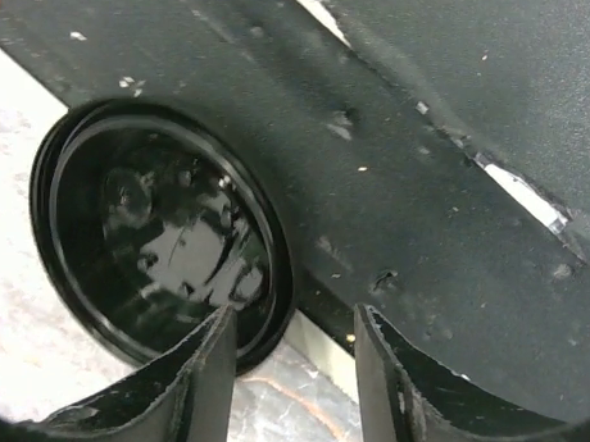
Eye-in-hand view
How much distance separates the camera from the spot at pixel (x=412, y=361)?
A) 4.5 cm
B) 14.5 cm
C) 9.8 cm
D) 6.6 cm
C)
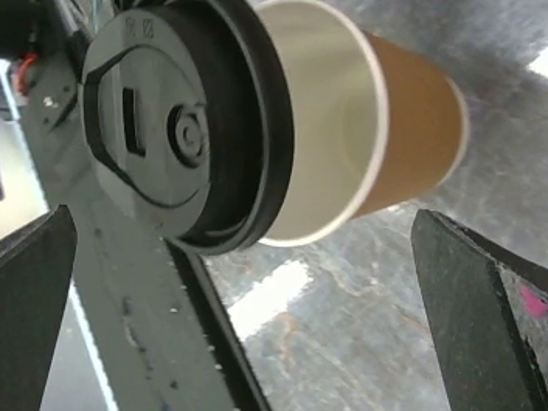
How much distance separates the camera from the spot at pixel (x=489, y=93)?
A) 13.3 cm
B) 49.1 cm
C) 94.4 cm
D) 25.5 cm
D)
